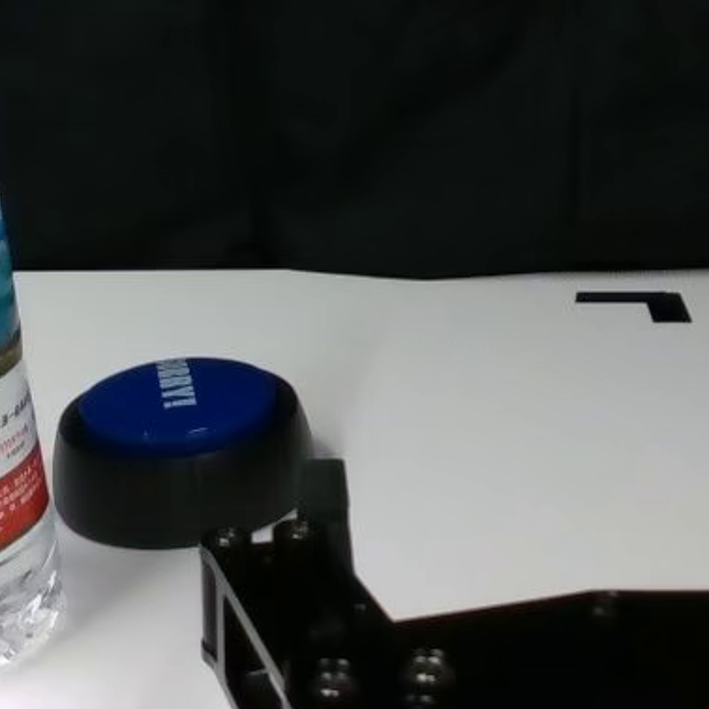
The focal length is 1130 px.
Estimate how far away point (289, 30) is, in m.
0.56
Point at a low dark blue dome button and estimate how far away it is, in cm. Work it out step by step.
Location: (177, 449)
Opposite edges: (55, 453), (306, 453)
Size in pixels = 306 - 55 = 251 px
Real size ≈ 8.0 cm
Depth = focal length * real size / size in pixels = 1130 * 8.0 / 251 = 36.0 cm
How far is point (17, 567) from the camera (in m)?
0.29
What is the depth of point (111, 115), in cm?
60.3
